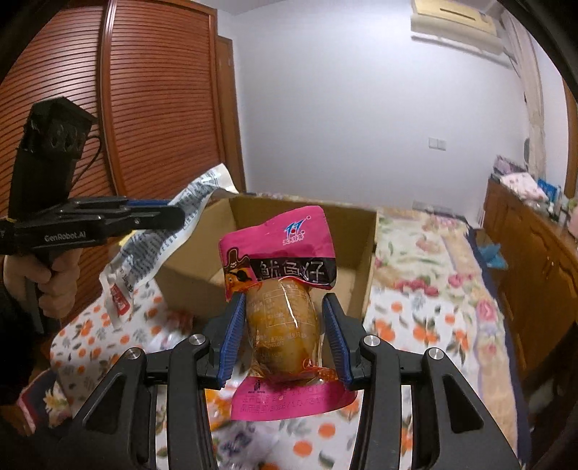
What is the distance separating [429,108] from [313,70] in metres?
1.063

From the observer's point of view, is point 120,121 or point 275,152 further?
point 275,152

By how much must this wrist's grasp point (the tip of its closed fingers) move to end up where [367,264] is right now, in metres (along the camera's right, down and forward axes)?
(0.107, -0.005, 0.139)

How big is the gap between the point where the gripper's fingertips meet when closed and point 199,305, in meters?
0.188

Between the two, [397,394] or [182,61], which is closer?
[397,394]

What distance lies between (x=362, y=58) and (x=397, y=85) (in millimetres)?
369

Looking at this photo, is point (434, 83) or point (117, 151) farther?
point (434, 83)

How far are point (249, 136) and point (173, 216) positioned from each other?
7.507ft

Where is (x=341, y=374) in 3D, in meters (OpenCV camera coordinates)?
(0.021, 0.047, 0.066)

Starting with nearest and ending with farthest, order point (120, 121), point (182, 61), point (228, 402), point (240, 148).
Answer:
point (228, 402)
point (120, 121)
point (182, 61)
point (240, 148)

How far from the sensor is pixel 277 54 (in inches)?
62.01

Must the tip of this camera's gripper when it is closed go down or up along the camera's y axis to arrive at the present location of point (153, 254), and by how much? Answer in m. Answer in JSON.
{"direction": "up", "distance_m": 0.025}

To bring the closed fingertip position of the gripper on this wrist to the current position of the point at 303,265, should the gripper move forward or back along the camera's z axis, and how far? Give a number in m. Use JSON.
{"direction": "back", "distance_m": 0.023}

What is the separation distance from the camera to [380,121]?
1582 millimetres

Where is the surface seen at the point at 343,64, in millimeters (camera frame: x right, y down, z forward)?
(521, -1506, 1431)

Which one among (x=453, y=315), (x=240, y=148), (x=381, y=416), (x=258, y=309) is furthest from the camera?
(x=240, y=148)

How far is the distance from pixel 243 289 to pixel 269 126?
223.3cm

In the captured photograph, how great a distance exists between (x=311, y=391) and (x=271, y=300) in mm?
44

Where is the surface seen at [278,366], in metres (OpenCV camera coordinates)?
(-0.002, 0.049, 0.077)

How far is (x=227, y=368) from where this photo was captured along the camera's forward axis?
0.067 metres

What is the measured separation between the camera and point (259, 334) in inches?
3.37

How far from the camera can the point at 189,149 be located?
1021 mm

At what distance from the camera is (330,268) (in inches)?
4.12

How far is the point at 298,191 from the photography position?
7.426ft

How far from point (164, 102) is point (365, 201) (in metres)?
1.846

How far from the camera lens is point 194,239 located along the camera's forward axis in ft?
1.242

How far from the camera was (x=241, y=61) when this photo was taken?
1.723 m
